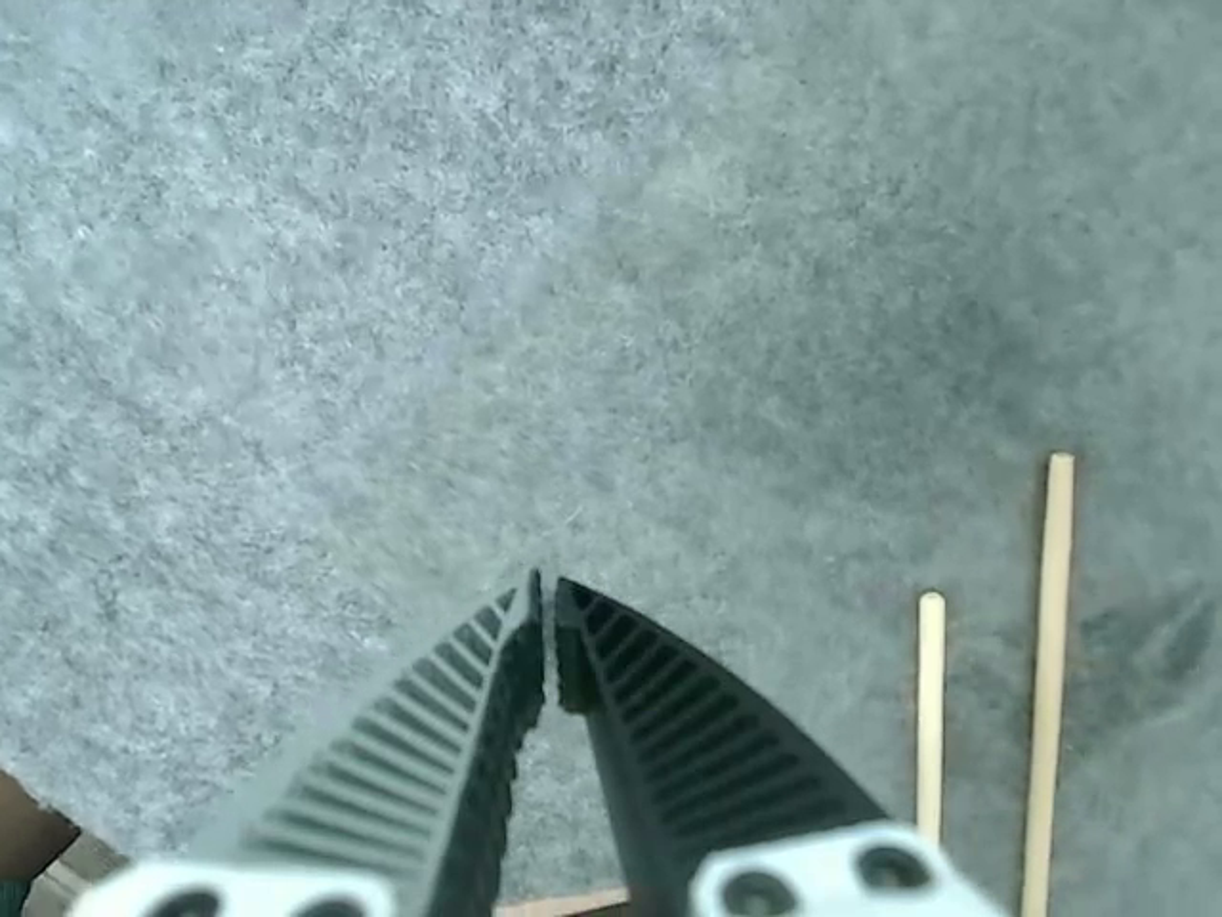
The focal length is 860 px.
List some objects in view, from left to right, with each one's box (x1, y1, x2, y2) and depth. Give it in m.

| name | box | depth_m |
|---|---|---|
| wooden stick | [916, 590, 945, 844] | 0.194 |
| wooden stick | [1020, 453, 1075, 917] | 0.190 |

